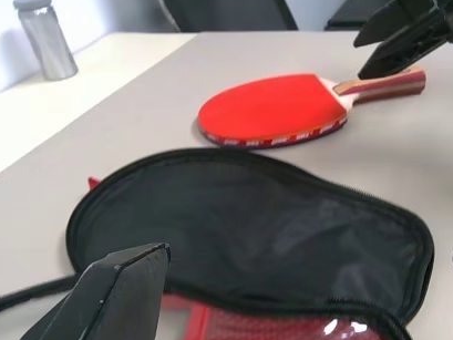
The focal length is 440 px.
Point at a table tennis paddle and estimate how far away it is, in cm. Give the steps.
Position in the image: (301, 107)
Edge pixels: (198, 123), (422, 89)
Apparent size = sqrt((422 - 198)^2 + (123 - 89)^2) = 227 px
Real size: about 24.3 cm
Depth = focal length * real size / apparent size = 440 * 24.3 / 227 = 47.1 cm
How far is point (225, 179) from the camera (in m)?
0.36
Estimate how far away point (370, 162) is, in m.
0.38
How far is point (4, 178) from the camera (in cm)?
41.5
